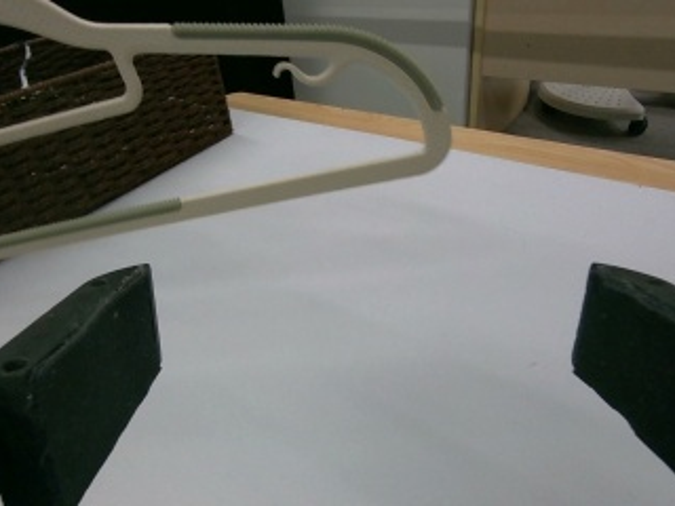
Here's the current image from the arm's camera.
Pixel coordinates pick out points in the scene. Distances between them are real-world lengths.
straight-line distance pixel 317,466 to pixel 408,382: 7 centimeters
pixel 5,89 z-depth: 57 centimeters
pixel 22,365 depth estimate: 6 centimeters
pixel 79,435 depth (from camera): 7 centimeters
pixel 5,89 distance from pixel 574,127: 182 centimeters
